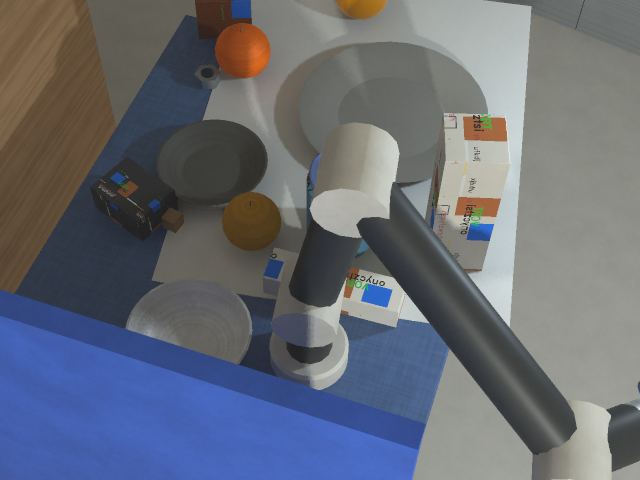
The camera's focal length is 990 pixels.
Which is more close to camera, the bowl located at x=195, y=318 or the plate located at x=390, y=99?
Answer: bowl
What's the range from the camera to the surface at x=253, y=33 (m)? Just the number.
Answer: 1.38
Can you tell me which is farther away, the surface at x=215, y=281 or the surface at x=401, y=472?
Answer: surface at x=215, y=281
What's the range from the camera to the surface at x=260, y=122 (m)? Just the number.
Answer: 1.38
